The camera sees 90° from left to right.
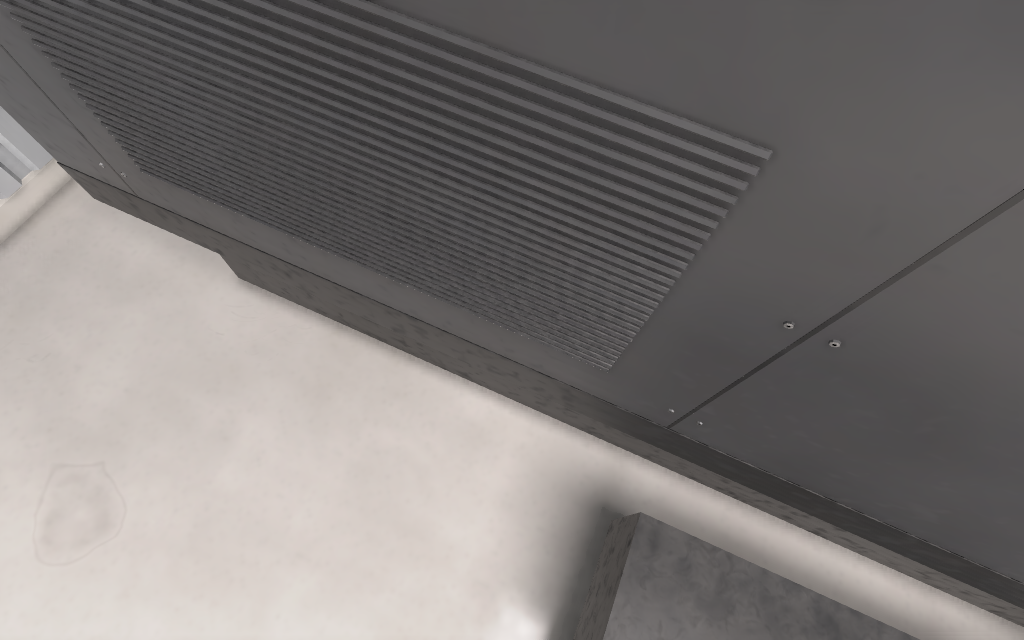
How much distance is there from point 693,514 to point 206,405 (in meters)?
1.397

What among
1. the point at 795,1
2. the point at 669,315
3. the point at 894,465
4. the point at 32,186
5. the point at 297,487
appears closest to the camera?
the point at 795,1

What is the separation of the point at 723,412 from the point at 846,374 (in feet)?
0.752

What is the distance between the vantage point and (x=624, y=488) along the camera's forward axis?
143.6cm

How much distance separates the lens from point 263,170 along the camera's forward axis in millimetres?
735

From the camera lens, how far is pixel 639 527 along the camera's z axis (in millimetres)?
1082

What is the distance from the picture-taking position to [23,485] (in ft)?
4.324

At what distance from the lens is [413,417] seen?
4.832 feet

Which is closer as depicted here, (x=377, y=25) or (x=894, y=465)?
(x=377, y=25)

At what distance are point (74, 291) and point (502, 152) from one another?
168.8cm

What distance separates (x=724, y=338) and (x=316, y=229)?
63.2 centimetres

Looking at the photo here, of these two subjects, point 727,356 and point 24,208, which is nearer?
point 727,356

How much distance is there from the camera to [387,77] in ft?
1.581

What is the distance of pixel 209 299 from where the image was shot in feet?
5.173

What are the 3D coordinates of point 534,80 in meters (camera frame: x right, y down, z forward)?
(0.018, -0.196, 0.418)

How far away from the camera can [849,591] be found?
4.490 ft

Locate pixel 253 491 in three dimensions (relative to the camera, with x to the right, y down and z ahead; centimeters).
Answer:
(-68.5, 45.5, 135.6)

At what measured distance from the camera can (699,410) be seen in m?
0.815

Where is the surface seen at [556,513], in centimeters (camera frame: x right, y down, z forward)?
(12.1, 52.7, 139.3)

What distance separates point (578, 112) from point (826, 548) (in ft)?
4.946

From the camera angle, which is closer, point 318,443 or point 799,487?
point 799,487

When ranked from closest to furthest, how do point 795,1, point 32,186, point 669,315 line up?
point 795,1
point 669,315
point 32,186

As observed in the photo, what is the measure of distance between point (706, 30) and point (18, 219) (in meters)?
2.128
